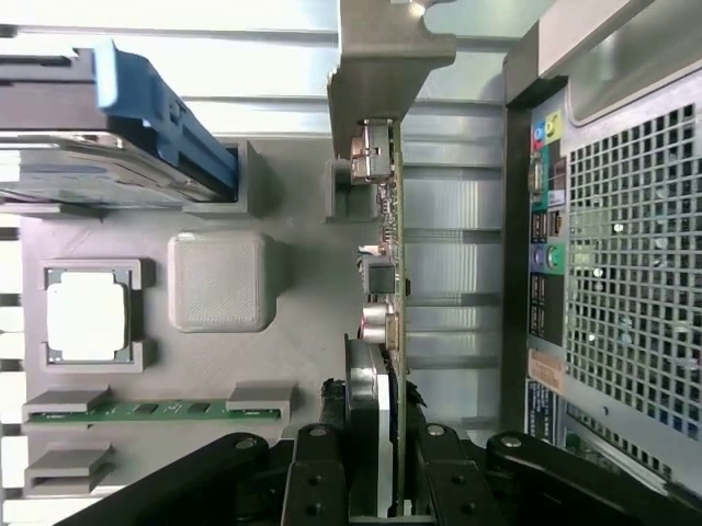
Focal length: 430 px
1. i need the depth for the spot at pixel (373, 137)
125 millimetres
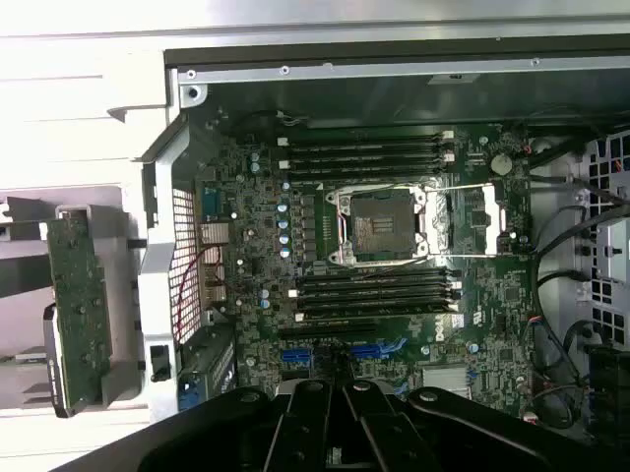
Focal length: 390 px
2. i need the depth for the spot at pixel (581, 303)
381 millimetres
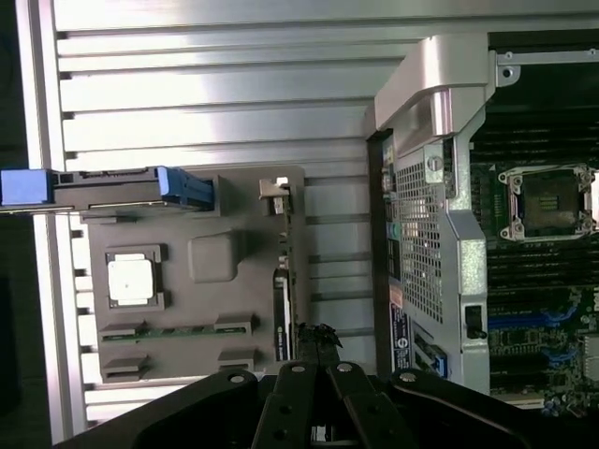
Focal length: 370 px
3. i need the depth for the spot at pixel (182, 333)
353 millimetres
